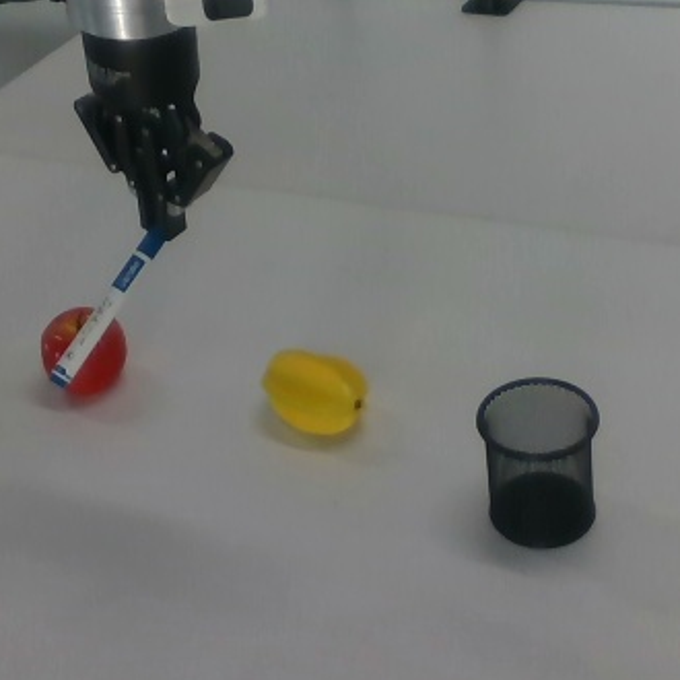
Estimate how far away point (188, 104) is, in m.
0.84
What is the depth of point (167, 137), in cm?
84.9
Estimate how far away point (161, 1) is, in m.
0.77
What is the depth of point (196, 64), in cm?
83.5
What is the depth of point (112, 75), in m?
0.81
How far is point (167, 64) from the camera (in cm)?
80.7
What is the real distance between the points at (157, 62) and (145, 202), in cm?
14.3
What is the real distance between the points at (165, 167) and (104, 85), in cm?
8.1
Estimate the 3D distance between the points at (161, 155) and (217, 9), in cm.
12.5
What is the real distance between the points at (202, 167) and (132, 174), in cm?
8.0
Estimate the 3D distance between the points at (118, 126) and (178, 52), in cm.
8.5
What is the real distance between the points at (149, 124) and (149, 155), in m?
0.03
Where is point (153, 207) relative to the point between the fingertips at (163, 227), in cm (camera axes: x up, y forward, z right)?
1.5, -0.7, -0.7
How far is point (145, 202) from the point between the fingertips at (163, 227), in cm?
2.7
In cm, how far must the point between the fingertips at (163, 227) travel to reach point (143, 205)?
2.7
